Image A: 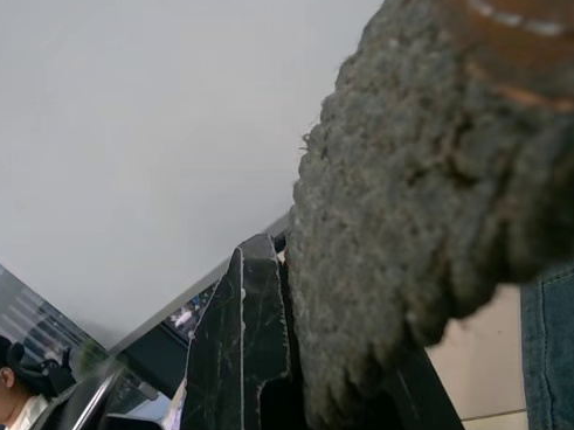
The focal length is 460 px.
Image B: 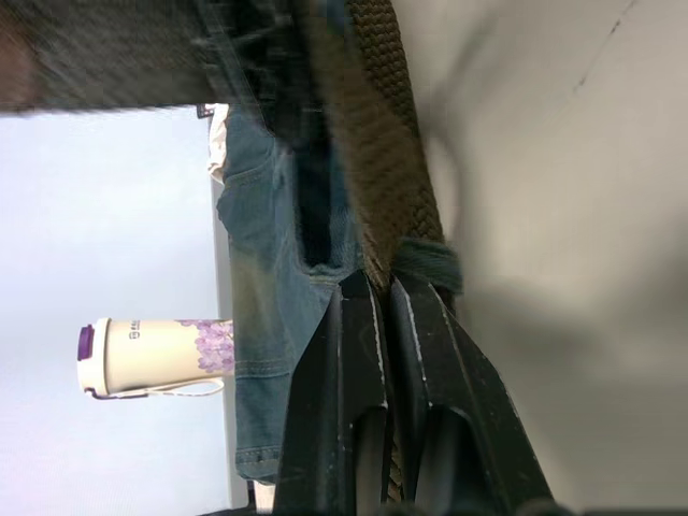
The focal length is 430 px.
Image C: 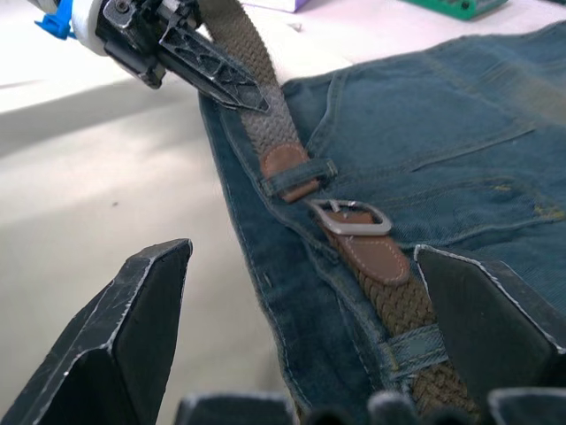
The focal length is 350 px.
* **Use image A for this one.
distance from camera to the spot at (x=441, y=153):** 5.1 cm
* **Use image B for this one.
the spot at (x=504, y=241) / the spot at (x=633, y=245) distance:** 4.0 cm
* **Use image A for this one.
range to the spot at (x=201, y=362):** 6.4 cm
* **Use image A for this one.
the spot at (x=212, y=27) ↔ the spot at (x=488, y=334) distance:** 63.4 cm
